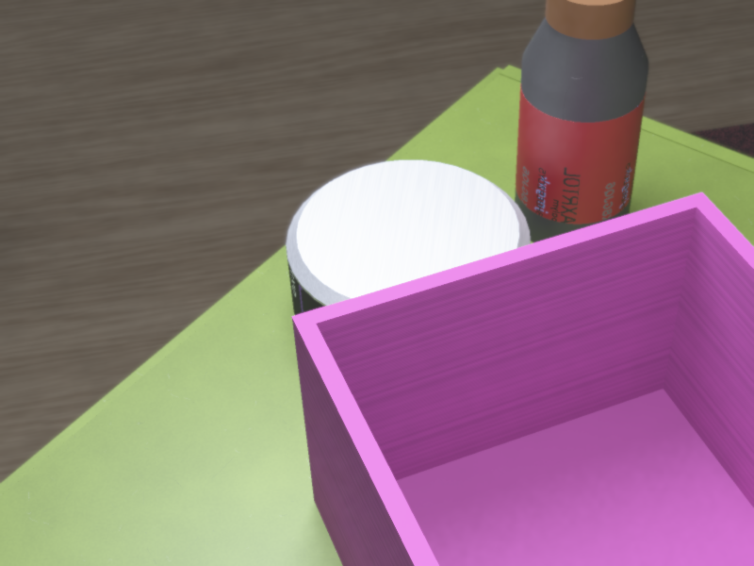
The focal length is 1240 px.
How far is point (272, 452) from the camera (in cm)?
40.5
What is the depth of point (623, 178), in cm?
45.1
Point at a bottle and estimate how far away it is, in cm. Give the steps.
Position in the image: (580, 116)
Edge pixels: (518, 118), (641, 124)
Span in the image = √((641 - 518)² + (124 - 118)²) = 123 px
Actual span ≈ 4.3 cm
Depth = focal length · actual span / span in the image = 1240 · 4.3 / 123 = 43.3 cm
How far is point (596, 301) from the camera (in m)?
0.371
